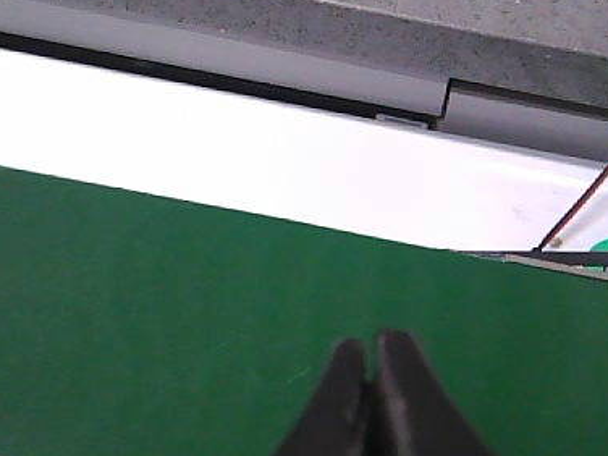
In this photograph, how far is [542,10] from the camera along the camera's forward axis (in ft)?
1.710

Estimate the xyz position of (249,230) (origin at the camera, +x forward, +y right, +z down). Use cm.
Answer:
(39.1, -2.6, 0.1)

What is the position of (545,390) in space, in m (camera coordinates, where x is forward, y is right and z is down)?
(0.336, 0.102, 0.069)

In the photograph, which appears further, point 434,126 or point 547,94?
point 434,126

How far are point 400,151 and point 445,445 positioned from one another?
0.481 meters

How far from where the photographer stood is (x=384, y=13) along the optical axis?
1.658 feet

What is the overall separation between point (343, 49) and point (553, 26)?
5.50 inches

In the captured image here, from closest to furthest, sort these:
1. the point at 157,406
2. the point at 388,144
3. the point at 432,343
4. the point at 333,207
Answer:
the point at 157,406 < the point at 432,343 < the point at 333,207 < the point at 388,144

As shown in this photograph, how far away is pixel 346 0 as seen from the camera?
51.3 cm

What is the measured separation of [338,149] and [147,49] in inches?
6.36

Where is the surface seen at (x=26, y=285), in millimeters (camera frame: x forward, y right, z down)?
(361, -120, 24)

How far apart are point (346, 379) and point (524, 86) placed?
45.3cm

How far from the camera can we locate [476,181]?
53.6 cm

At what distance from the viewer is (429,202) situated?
518 mm

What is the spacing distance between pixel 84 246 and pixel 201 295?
0.062 metres

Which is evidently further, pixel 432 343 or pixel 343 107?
pixel 343 107

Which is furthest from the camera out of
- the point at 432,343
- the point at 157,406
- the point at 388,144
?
the point at 388,144

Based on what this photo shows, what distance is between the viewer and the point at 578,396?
0.335 meters

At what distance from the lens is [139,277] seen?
14.47 inches

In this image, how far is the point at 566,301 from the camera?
37.0 centimetres

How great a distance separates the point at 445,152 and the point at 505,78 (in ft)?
0.230

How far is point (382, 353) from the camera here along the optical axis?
10.7 centimetres

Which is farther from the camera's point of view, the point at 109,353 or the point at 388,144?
the point at 388,144
